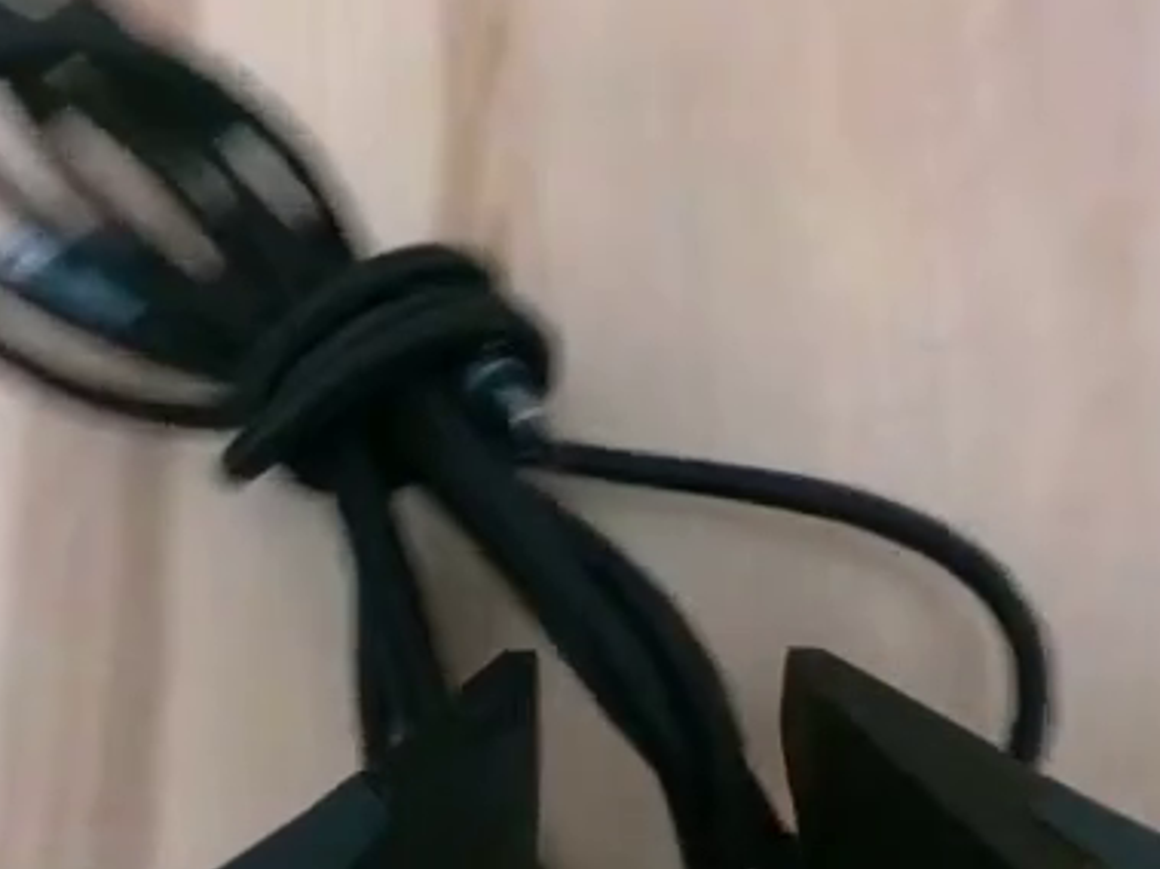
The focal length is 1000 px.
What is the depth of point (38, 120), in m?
0.12
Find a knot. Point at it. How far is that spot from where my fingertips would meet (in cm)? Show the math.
Where the fingertips would meet: at (655, 689), depth ≈ 10.9 cm
Knot: at (411, 325), depth ≈ 10.6 cm
Ahead = object depth - fingertip depth = 10.6 - 10.9 = -0.3 cm
Right of the fingertips ≈ -2.6 cm
Down from the fingertips ≈ -3.9 cm
Total distance = √(ahead² + right² + down²) = √((-0.3)² + (-2.6)² + (-3.9)²) = 4.7 cm
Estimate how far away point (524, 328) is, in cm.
10.9
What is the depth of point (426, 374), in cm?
10.8
